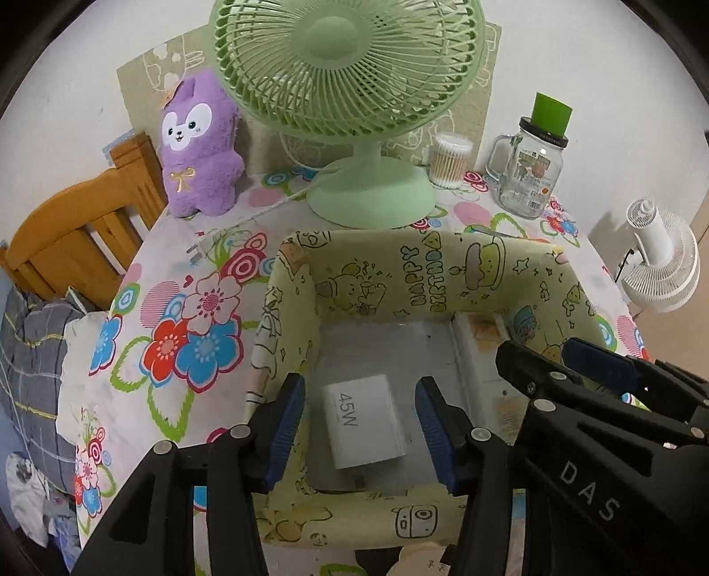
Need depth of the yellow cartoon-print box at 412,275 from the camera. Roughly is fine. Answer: Somewhere near 18 cm.
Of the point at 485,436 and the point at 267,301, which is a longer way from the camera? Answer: The point at 267,301 sits farther back.
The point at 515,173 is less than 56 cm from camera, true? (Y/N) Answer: Y
